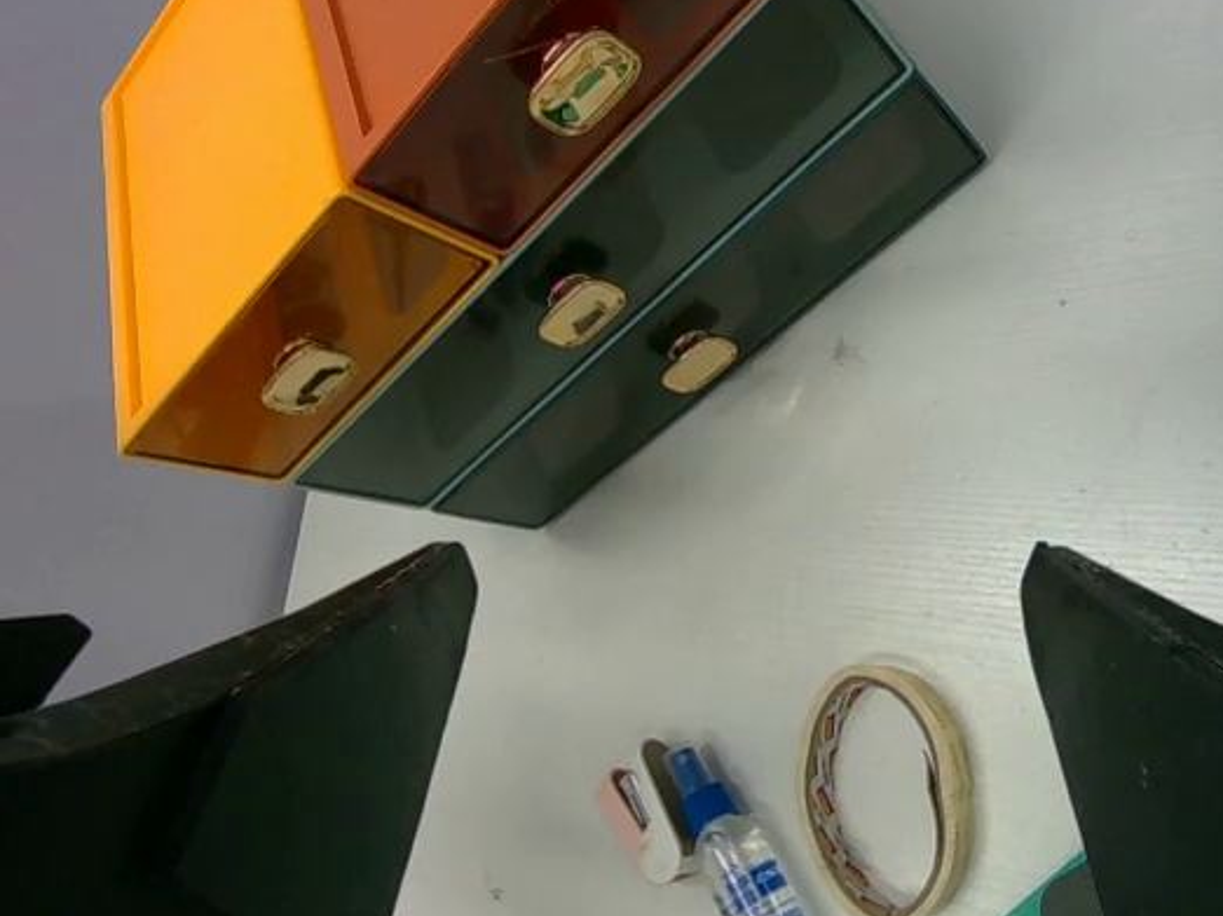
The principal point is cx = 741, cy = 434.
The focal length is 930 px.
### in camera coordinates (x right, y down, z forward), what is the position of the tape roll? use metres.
(0.084, 0.139, 0.370)

